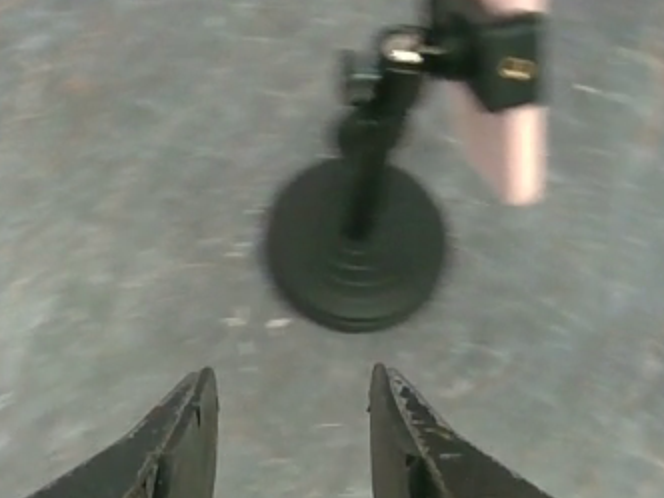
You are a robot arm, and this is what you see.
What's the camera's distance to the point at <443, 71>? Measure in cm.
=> Approximately 32.1 cm.
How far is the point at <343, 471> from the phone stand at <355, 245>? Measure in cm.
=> Approximately 12.7 cm.
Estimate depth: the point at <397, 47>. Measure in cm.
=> Approximately 32.3 cm.
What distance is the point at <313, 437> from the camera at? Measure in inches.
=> Approximately 16.6 in.
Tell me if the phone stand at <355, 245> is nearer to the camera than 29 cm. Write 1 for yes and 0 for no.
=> 0
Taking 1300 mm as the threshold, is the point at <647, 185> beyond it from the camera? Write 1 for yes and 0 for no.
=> 0
